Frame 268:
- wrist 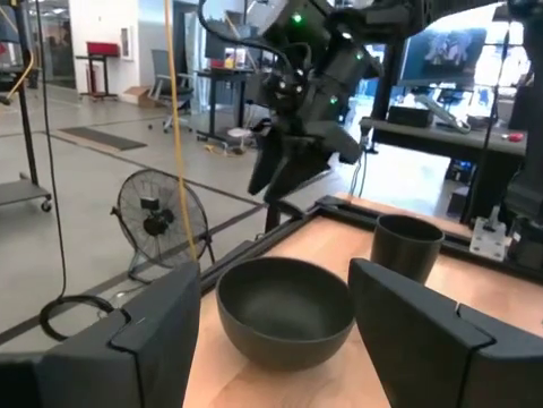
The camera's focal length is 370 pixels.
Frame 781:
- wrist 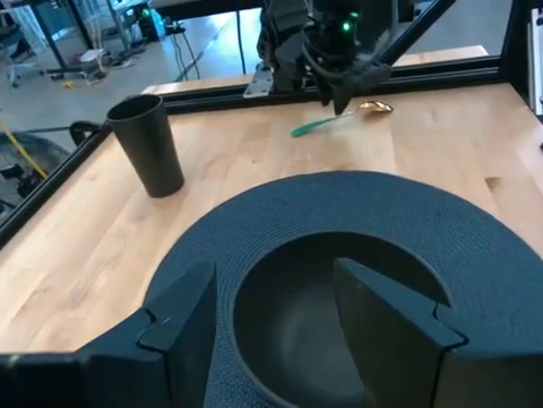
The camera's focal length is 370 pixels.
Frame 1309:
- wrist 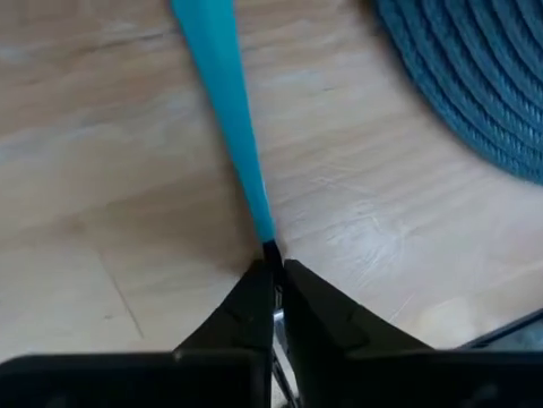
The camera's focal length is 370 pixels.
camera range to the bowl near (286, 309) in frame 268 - 0.45 m.
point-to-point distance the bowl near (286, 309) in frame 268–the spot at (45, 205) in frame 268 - 2.83 m.
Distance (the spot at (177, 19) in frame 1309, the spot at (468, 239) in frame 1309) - 0.11 m.
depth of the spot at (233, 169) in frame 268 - 4.07 m.
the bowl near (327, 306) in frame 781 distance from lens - 0.32 m.
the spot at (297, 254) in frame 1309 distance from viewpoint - 0.11 m.
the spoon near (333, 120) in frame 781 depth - 0.62 m.
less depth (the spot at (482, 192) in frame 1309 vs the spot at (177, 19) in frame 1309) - The spot at (177, 19) in frame 1309.
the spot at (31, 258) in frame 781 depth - 0.46 m.
